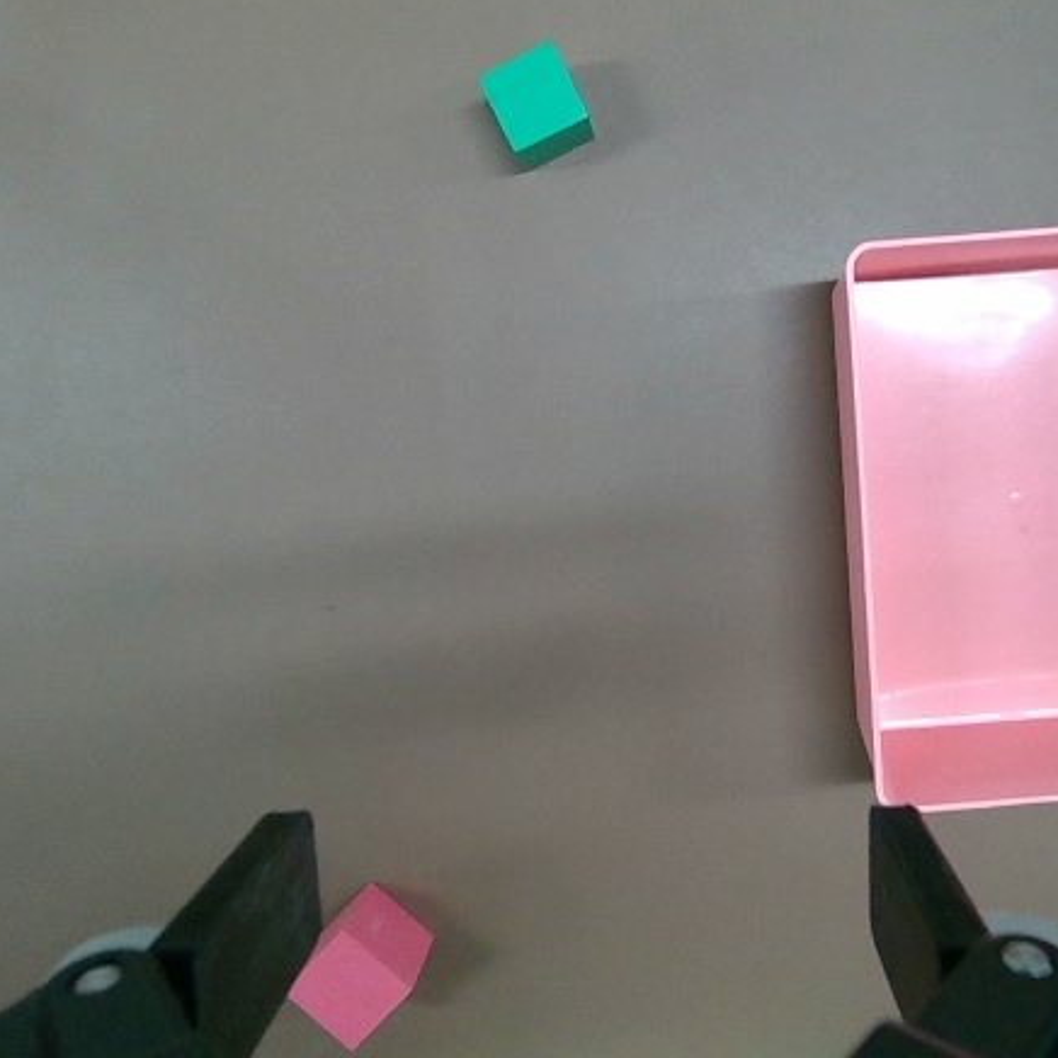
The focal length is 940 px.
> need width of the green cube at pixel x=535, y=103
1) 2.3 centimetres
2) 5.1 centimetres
2
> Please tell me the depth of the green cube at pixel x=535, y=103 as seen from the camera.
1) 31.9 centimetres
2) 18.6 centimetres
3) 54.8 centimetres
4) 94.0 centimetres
3
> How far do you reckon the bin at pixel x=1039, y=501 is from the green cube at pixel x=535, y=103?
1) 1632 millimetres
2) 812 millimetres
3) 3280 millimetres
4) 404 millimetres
4
